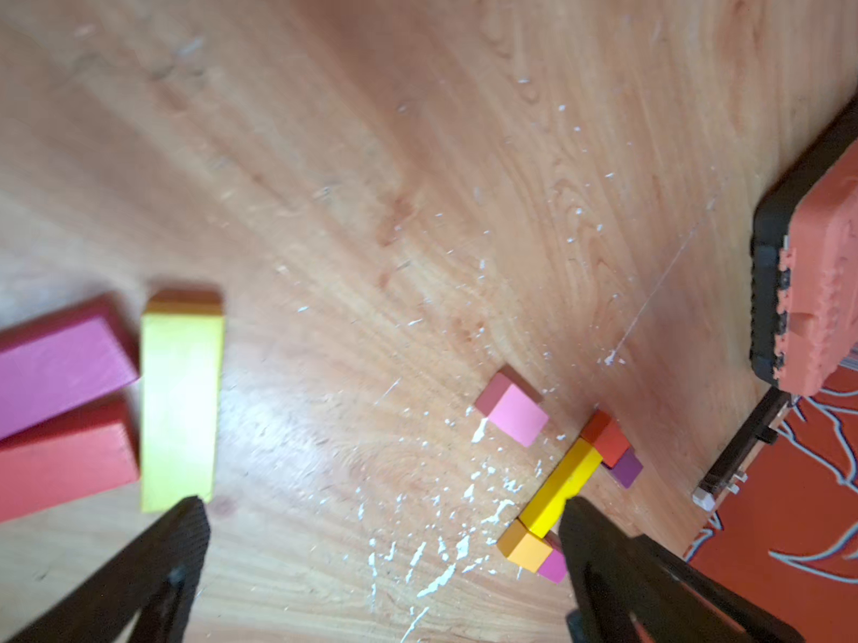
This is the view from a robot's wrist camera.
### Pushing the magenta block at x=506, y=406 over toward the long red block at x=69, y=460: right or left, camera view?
Left.

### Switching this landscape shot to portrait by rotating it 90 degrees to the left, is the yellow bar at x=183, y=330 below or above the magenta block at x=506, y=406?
Below.

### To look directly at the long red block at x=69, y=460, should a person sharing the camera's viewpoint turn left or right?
Left.

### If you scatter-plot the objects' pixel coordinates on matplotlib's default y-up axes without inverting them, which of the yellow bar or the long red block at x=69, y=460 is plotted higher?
The long red block.

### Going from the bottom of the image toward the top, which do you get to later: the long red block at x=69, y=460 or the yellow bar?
The yellow bar.

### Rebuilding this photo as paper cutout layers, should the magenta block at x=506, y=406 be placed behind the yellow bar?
Yes.

